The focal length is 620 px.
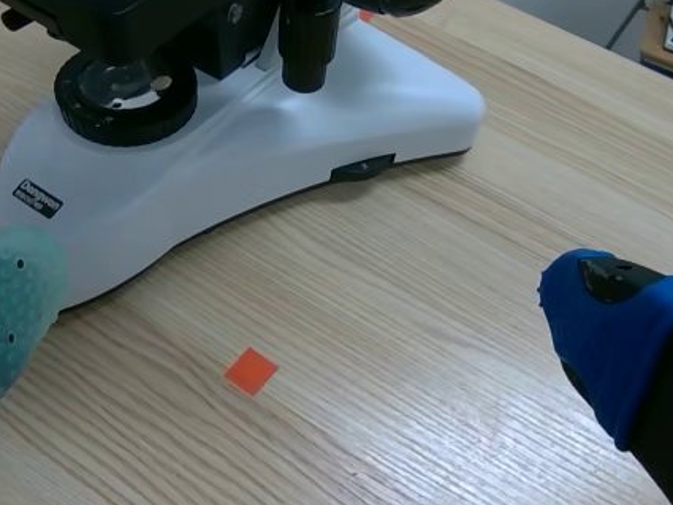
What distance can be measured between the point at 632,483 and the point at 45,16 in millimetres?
315

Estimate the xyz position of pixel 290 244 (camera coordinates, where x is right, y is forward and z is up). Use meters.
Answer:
(-0.026, 0.355, 0.004)

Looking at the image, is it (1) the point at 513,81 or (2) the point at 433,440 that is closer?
(2) the point at 433,440

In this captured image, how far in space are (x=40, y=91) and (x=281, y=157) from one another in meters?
0.185

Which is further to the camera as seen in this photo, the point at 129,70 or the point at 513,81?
the point at 513,81

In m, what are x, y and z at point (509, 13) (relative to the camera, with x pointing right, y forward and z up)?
(0.144, 0.514, 0.200)

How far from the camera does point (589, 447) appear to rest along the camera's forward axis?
0.306 m

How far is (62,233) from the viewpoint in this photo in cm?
28.0

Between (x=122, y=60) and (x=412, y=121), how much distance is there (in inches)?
8.43

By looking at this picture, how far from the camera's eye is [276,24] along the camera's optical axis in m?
0.310

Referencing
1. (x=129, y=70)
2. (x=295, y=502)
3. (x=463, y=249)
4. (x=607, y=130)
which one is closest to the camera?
(x=295, y=502)

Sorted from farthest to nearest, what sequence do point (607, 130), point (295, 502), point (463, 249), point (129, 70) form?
1. point (607, 130)
2. point (463, 249)
3. point (129, 70)
4. point (295, 502)

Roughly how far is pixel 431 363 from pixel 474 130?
15.6 centimetres

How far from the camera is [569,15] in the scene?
136.5 cm

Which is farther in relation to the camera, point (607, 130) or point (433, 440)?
point (607, 130)

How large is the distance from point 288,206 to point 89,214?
12.2 centimetres

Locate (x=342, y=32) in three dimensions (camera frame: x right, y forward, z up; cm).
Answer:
(0.4, 37.2, 13.2)

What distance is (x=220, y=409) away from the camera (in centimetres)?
29.7

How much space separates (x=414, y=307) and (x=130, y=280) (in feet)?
0.500

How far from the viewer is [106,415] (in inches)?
11.36

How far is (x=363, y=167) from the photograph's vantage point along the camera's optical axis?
0.366 metres

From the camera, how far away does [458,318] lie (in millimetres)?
340

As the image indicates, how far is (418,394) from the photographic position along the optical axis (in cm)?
31.2
